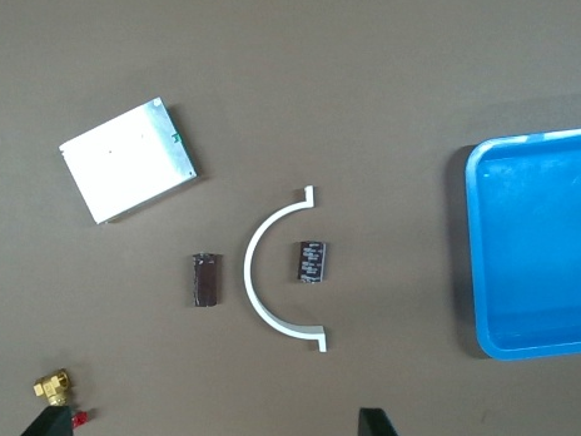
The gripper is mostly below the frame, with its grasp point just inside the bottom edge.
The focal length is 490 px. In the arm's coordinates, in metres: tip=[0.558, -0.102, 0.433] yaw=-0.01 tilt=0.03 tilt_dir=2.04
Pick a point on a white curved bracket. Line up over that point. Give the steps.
White curved bracket: pixel (304, 332)
Spot straight below the gripper: (242, 279)
Gap right in the picture ≈ 0.075 m
Gap up in the picture ≈ -0.063 m
Picture right, in the arm's axes = (cos(yaw), sin(yaw)) = (cos(-0.01), sin(-0.01)) = (1.000, -0.010)
Picture up, in the arm's axes = (-sin(yaw), cos(yaw)) = (0.010, 1.000)
Move = gap right × picture right + gap up × picture up = 0.075 × (1.000, -0.010) + (-0.063) × (0.010, 1.000) = (0.074, -0.064) m
New position = tip + move = (0.558, -0.102) + (0.074, -0.064) = (0.632, -0.166) m
Length of the move = √(0.074² + (-0.064)²) = 0.098 m
Lined up to begin with (within 0.02 m)? 0.098 ≥ 0.02, so no
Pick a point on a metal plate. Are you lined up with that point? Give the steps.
Metal plate: pixel (129, 160)
Spot straight below the gripper: (242, 279)
Gap right in the picture ≈ -0.125 m
Gap up in the picture ≈ 0.143 m
Picture right, in the arm's axes = (cos(yaw), sin(yaw)) = (cos(-0.01), sin(-0.01)) = (1.000, -0.010)
Picture up, in the arm's axes = (-sin(yaw), cos(yaw)) = (0.010, 1.000)
Move = gap right × picture right + gap up × picture up = -0.125 × (1.000, -0.010) + 0.143 × (0.010, 1.000) = (-0.124, 0.144) m
New position = tip + move = (0.558, -0.102) + (-0.124, 0.144) = (0.434, 0.042) m
Length of the move = √((-0.124)² + 0.144²) = 0.190 m
Lined up (within 0.02 m)? 0.190 ≥ 0.02, so no
